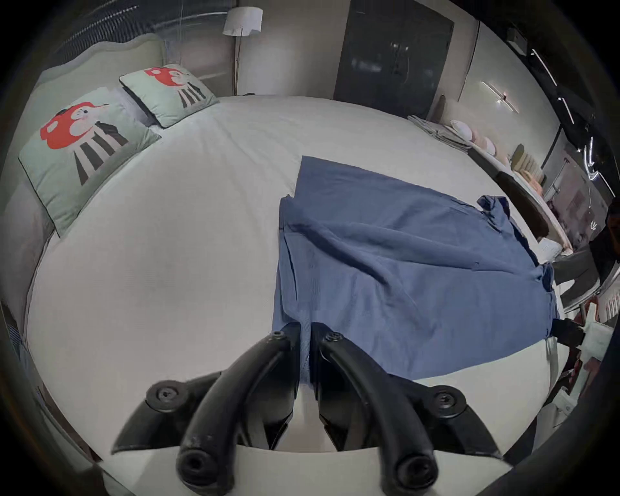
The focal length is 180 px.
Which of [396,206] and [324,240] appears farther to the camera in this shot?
[396,206]

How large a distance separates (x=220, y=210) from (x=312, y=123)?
41.7 centimetres

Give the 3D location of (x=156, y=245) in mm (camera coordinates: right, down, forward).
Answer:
(-190, -3, 175)

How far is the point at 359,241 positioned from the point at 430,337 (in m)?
0.131

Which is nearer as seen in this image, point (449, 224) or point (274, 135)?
point (449, 224)

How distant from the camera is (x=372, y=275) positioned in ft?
0.590

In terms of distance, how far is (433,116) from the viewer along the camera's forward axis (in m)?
1.882

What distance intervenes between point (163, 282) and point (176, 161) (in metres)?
0.286

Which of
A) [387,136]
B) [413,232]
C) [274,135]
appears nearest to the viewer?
[413,232]

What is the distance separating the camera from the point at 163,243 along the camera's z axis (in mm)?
178

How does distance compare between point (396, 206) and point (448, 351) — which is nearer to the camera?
point (448, 351)

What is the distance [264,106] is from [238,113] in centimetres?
14.5

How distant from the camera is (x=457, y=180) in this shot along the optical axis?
15.54 inches

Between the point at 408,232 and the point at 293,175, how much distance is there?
0.627 ft

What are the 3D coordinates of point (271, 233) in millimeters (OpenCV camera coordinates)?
(-44, -16, 202)

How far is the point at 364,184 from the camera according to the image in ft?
0.923

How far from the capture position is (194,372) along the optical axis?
4.33 inches

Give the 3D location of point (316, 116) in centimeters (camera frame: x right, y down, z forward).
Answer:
(2.1, -44.6, 52.2)

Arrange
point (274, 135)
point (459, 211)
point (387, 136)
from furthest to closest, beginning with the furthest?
1. point (387, 136)
2. point (274, 135)
3. point (459, 211)

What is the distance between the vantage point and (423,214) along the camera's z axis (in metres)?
0.256

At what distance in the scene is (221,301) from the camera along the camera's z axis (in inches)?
5.96

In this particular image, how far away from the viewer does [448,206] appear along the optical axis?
28.5cm

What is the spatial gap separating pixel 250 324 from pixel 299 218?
130 mm
